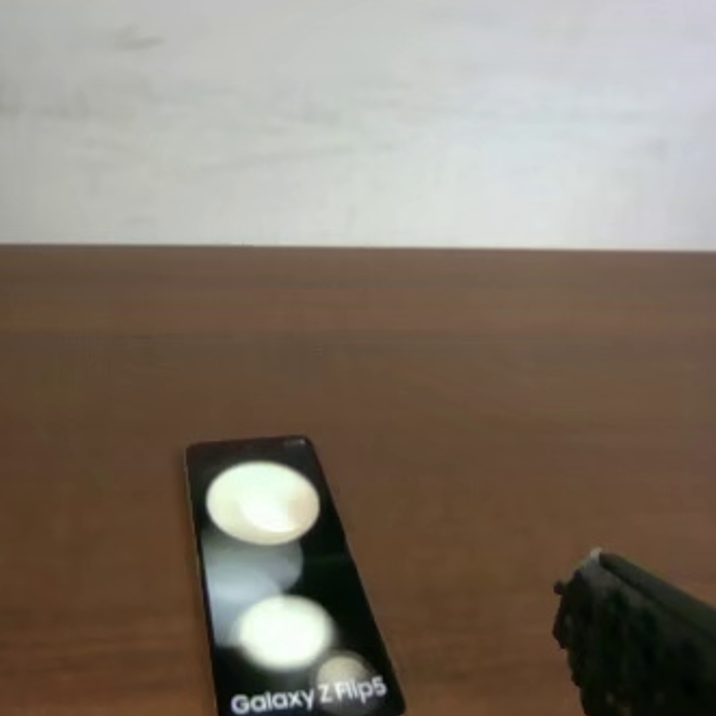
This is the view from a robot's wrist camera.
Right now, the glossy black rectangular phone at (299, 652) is 205 millimeters from the gripper tips.
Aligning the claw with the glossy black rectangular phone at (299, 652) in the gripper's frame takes 18 millimeters to the right and 162 millimeters down.
